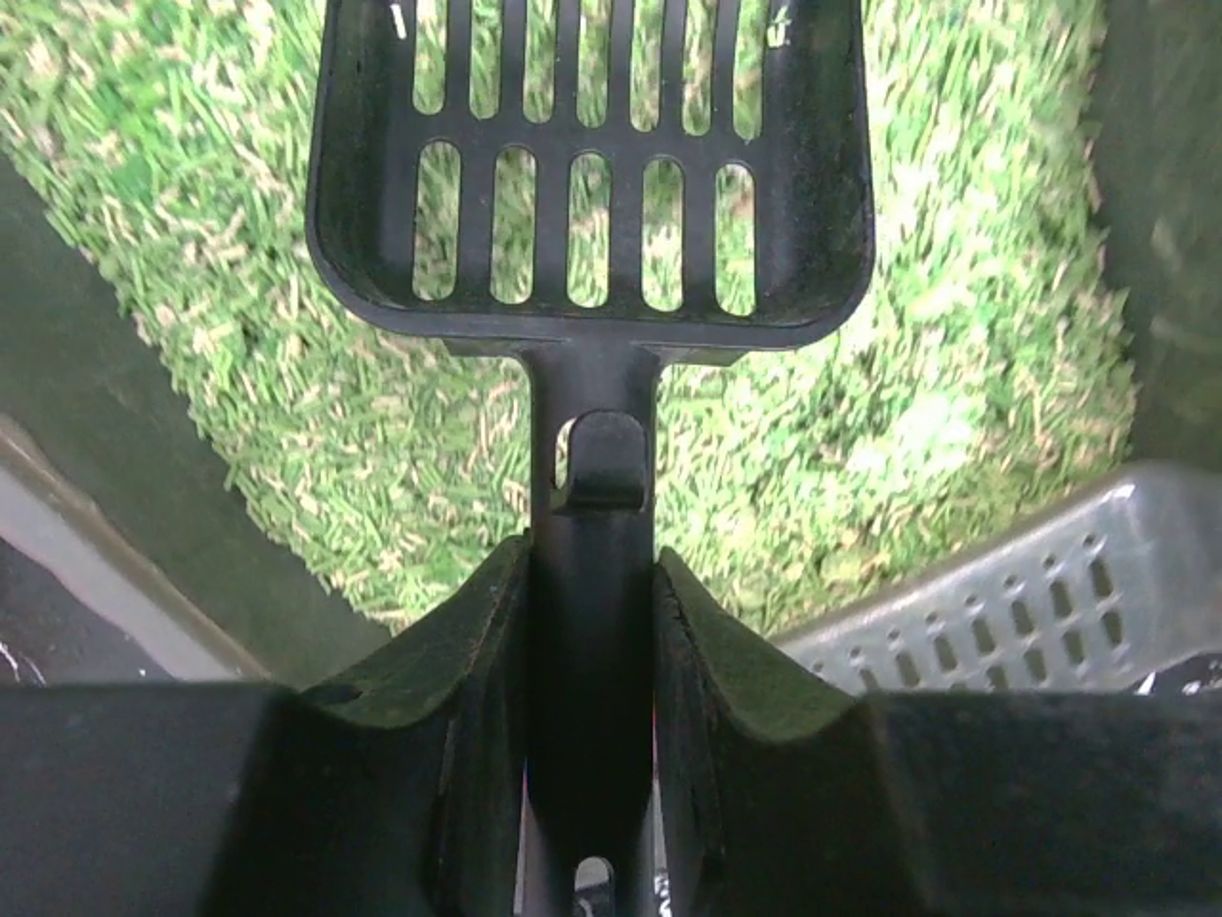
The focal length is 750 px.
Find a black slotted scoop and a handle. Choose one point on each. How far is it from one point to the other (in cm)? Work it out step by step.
Black slotted scoop: at (596, 362), depth ≈ 13.1 cm
Handle: at (592, 524), depth ≈ 12.4 cm
Gap in the image plane ≈ 2.8 cm
Depth gap = 13.1 - 12.4 = 0.7 cm
Straight-line distance = sqrt(gap in the image plane^2 + depth gap^2) = sqrt(2.8^2 + 0.7^2) = 2.9 cm
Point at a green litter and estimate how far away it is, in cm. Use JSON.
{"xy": [829, 467], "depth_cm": 20.1}
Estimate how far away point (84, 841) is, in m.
0.030
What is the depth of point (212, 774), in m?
0.034
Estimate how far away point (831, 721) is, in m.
0.038
